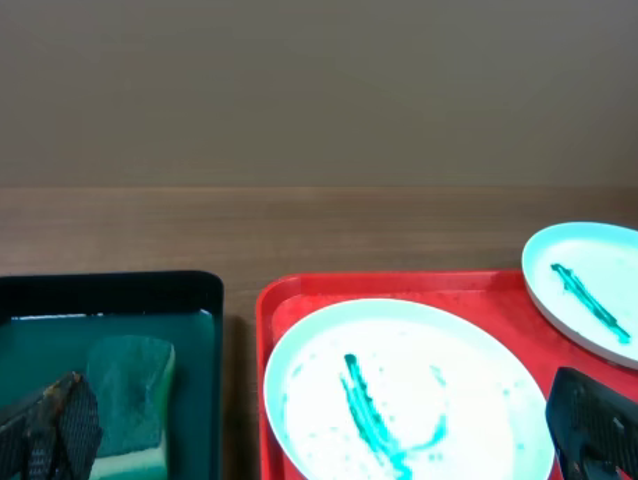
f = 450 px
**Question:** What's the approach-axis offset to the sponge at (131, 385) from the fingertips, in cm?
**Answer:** I'd say 13.1 cm.

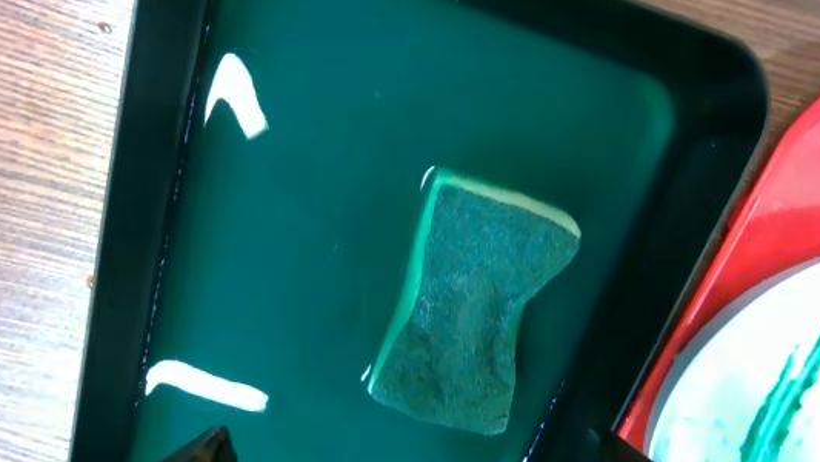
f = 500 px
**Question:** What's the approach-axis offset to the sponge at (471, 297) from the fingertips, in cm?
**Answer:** I'd say 8.5 cm.

